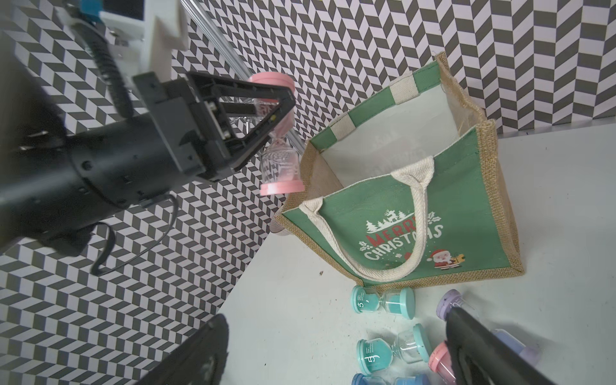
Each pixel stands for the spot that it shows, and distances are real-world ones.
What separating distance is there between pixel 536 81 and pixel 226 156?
0.513 meters

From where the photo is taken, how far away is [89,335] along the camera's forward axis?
519mm

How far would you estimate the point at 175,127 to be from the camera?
0.459ft

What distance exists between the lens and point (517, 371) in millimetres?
55

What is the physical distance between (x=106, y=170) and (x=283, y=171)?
0.408 ft

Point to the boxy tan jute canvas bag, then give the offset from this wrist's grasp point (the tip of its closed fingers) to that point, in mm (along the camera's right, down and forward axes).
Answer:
(467, 206), offset (156, -46, 143)

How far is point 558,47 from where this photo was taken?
322mm

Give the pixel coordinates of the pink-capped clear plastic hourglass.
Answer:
(279, 160)

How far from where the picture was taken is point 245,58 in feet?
2.178

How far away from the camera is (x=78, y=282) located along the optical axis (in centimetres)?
50.1

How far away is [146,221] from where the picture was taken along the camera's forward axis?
0.577 meters

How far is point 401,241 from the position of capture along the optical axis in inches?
11.14

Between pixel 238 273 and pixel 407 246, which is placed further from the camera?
pixel 238 273

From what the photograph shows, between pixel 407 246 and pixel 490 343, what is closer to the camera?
pixel 490 343

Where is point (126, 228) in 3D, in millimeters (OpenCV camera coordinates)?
(-505, 65, 551)

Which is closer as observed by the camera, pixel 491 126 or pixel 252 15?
pixel 491 126

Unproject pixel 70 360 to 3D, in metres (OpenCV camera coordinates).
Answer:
(-0.586, 0.344, 0.498)

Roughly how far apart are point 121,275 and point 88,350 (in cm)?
16.9

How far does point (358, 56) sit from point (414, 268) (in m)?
0.442
